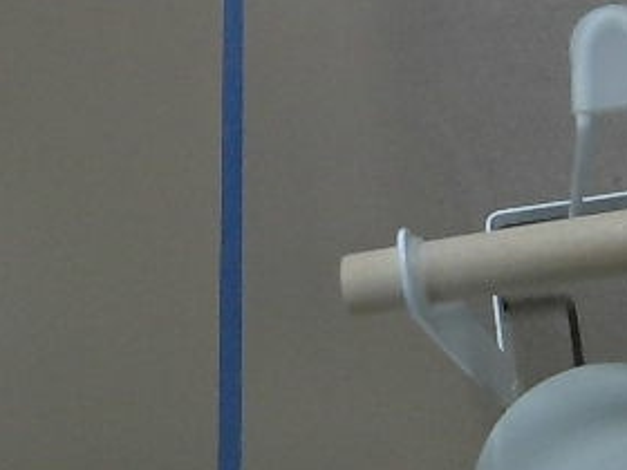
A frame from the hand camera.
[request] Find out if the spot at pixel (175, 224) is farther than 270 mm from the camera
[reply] yes
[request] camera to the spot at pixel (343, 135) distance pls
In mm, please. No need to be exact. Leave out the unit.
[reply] 427
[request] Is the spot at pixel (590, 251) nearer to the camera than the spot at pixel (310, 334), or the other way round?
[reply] spot at pixel (590, 251)
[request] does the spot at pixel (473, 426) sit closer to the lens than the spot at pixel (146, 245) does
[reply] yes
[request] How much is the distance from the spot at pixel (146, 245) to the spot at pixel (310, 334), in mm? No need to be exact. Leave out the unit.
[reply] 86
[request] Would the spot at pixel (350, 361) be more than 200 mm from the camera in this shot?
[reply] yes
